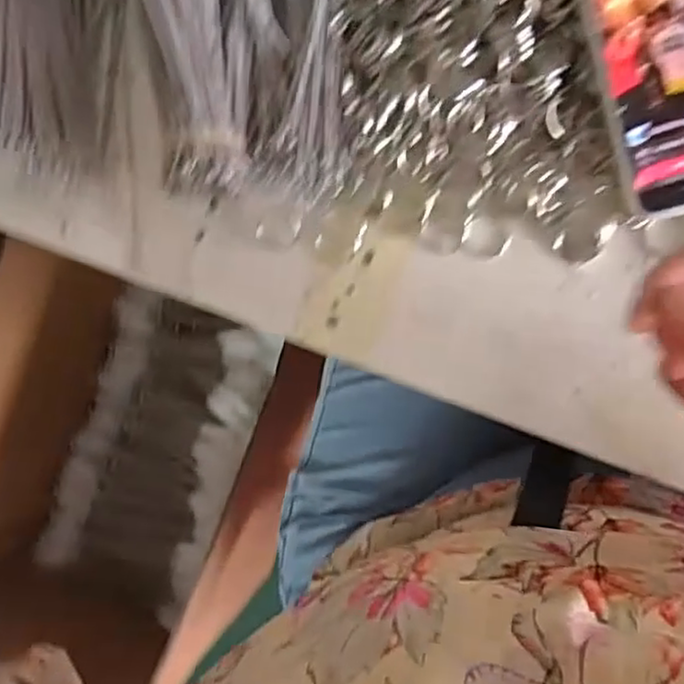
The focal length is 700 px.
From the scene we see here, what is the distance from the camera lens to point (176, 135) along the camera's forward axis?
0.37 metres

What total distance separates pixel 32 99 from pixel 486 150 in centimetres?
26.1

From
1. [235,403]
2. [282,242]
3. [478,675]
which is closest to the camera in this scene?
[478,675]

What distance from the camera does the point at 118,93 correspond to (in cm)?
41.6

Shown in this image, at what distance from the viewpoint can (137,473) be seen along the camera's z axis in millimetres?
960

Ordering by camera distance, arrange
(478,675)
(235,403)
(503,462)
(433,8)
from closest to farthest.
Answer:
(478,675), (433,8), (503,462), (235,403)

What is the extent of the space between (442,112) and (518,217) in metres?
0.07

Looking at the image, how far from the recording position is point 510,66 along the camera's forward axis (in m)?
0.34

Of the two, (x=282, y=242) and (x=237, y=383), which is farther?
(x=237, y=383)

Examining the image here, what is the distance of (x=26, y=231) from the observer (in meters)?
0.43

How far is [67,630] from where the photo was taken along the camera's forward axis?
939 millimetres

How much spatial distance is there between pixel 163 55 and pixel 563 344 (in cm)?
26.0

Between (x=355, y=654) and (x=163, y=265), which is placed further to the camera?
(x=163, y=265)

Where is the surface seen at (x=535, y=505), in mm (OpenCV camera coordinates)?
(103, 86, 364)

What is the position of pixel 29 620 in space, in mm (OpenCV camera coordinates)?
(-392, 353, 932)

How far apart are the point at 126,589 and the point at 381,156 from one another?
0.77m

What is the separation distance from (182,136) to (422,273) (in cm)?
14.6

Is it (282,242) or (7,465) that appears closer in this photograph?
(282,242)

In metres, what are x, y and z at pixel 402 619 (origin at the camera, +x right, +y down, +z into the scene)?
(0.023, 0.102, 0.259)

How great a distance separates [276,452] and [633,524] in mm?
398

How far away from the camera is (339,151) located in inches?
14.70

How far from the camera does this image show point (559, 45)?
1.101 feet

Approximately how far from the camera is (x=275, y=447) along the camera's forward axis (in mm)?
685
